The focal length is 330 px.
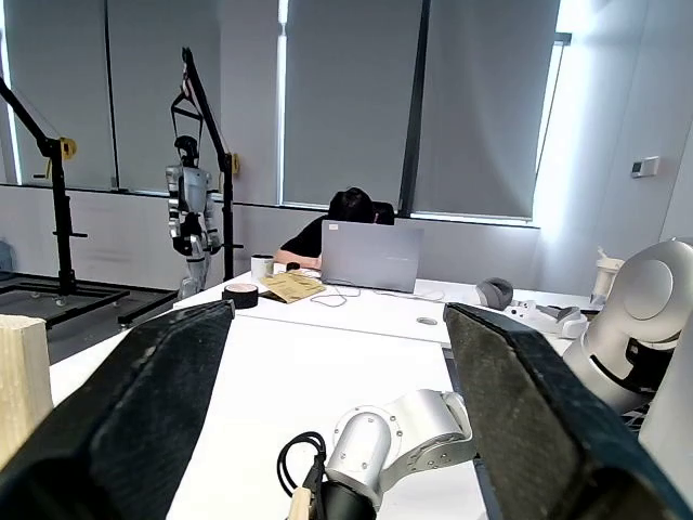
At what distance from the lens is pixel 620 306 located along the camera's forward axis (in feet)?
0.849

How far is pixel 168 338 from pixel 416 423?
10.14 inches

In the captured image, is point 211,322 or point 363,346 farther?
point 363,346

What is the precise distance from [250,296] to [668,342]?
0.714 m

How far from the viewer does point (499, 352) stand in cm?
6.8

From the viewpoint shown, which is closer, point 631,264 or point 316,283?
point 631,264

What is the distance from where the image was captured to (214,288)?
880mm

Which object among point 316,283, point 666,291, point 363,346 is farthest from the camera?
point 316,283

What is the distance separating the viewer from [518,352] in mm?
63

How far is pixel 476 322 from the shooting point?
0.080m

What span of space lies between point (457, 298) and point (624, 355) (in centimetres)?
83.0

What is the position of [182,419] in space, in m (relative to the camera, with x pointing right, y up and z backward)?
(-0.034, -0.028, -0.069)

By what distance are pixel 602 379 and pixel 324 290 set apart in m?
0.762

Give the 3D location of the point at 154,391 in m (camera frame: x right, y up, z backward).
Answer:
(-0.035, -0.020, -0.060)

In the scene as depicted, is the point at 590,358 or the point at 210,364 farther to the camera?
the point at 590,358

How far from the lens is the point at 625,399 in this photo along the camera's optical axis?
25.8 cm

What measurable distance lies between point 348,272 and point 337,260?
5.3 centimetres

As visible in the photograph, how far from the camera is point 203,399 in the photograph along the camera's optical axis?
78 millimetres

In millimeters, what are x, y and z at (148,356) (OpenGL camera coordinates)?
(-36, -13, -61)

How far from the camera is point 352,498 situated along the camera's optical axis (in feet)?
0.807

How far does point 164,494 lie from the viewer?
0.062m

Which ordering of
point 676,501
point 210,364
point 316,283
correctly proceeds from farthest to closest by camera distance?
point 316,283, point 210,364, point 676,501

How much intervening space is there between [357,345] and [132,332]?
626 mm
